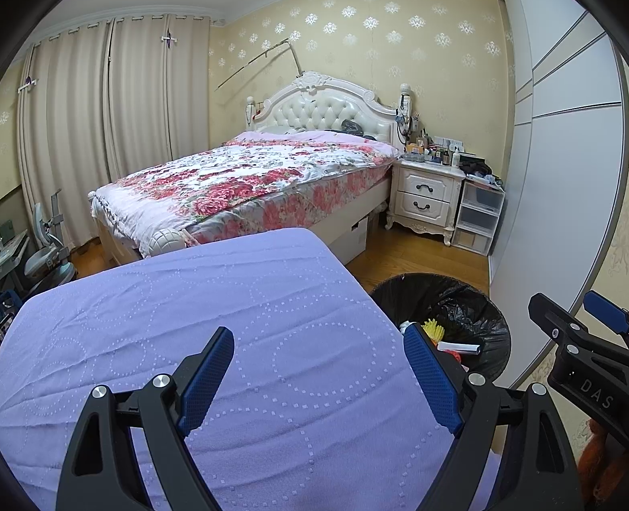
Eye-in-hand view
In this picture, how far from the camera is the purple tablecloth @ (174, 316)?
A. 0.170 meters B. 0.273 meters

B

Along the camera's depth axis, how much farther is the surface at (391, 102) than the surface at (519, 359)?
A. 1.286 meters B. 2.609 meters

A

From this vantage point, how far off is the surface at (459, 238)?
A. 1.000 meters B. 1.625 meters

B

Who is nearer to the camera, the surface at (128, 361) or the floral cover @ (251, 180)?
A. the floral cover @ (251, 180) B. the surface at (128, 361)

B

